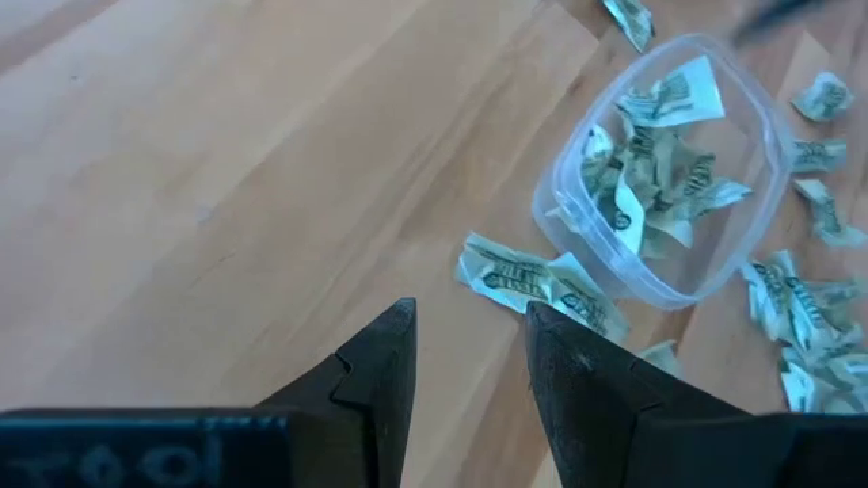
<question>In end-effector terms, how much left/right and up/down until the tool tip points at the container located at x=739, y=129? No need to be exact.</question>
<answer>right: 20 cm; up: 3 cm</answer>
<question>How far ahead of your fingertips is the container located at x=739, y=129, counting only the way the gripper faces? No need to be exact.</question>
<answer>21 cm</answer>
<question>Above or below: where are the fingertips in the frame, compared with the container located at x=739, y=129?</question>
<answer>below</answer>
